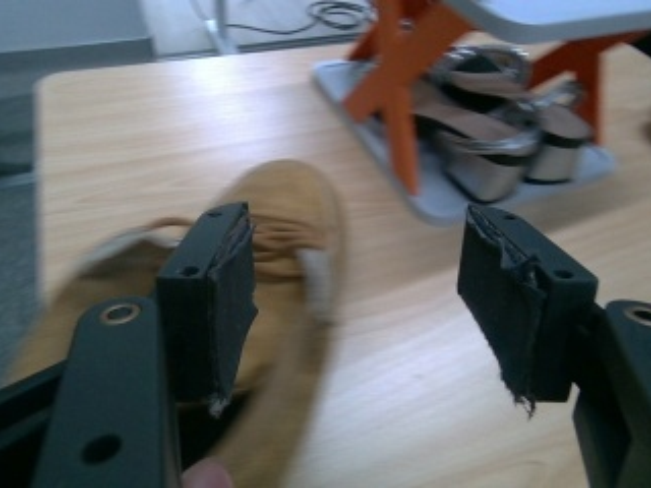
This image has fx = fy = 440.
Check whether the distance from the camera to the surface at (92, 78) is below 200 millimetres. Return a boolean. False
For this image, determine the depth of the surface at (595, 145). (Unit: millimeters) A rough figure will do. 458 millimetres.
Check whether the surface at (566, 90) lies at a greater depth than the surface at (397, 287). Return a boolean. True
